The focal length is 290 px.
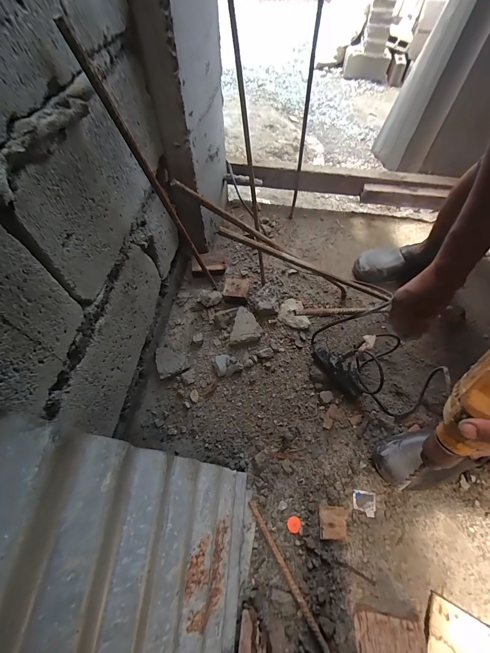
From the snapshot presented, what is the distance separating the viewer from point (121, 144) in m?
0.47

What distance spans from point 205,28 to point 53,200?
1.939 ft

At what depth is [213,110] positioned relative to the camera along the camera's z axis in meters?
0.72

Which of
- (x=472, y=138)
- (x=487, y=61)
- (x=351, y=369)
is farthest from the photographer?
(x=472, y=138)

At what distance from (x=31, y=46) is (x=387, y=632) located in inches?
25.19

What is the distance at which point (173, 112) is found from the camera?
550 millimetres

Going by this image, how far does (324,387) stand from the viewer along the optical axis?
0.70 m

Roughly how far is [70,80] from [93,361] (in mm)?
374

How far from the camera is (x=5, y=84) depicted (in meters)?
0.27

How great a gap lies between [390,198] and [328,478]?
891 millimetres

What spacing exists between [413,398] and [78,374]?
72.4cm

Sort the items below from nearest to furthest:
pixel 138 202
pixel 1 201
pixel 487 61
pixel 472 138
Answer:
pixel 1 201 < pixel 138 202 < pixel 487 61 < pixel 472 138

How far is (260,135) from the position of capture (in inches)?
79.37

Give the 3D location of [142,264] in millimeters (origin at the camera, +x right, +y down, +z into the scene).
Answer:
(-215, -129, 599)

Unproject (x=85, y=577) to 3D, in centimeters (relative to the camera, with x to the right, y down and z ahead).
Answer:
(-11.2, 17.6, 20.1)

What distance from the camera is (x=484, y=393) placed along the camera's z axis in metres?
0.31

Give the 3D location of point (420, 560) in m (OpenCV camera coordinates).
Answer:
(0.341, 0.453, 0.557)

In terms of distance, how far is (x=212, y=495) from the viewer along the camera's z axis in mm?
414

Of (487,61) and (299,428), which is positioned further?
(487,61)

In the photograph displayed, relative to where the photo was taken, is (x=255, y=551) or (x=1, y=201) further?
(x=255, y=551)

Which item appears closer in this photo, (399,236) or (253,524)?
(253,524)

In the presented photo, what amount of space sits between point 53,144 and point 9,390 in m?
0.28

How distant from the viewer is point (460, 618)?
50.8cm
